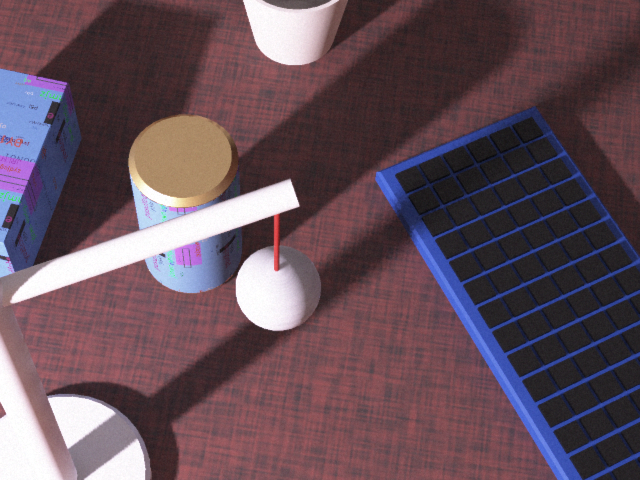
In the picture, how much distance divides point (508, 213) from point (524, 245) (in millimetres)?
28

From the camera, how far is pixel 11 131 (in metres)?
0.845

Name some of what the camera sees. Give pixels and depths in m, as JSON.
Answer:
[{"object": "can", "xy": [184, 183], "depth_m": 0.769}]

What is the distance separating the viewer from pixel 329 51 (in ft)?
3.185

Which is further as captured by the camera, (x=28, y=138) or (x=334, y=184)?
(x=334, y=184)

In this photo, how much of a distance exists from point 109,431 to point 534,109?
378mm

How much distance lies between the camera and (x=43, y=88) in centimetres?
86.2

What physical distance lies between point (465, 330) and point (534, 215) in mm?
95

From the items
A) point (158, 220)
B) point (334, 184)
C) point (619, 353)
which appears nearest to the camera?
point (158, 220)

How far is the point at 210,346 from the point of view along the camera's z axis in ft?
2.795

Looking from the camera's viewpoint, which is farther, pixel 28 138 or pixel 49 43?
pixel 49 43

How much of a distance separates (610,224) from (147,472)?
0.354m

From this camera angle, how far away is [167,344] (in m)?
0.852

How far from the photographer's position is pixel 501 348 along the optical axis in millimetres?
843

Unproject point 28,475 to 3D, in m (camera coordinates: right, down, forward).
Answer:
(-0.177, 0.143, 0.791)

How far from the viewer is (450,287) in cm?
86.4

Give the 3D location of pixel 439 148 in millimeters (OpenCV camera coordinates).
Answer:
(84, -64, 916)

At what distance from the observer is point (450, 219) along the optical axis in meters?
0.888
